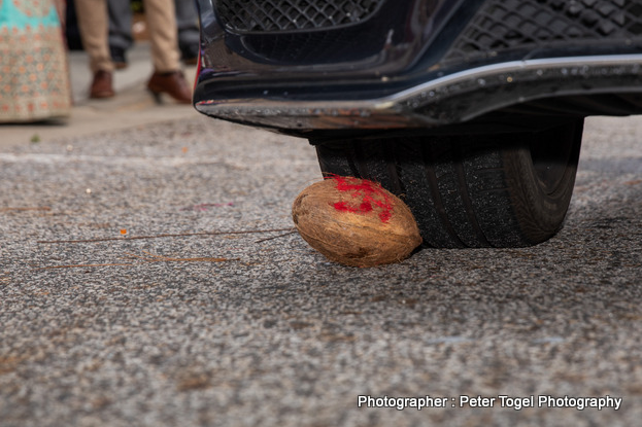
Please tell me the depth of the car's front wheel as seen from the camera.
Answer:
about 1.58 m
Between the point at (x=620, y=59) and the coconut, which is at greater depth?
Answer:
the coconut
Please tell me the depth of the point at (x=283, y=89) as seen from the camera.
Answer:
about 1.46 m
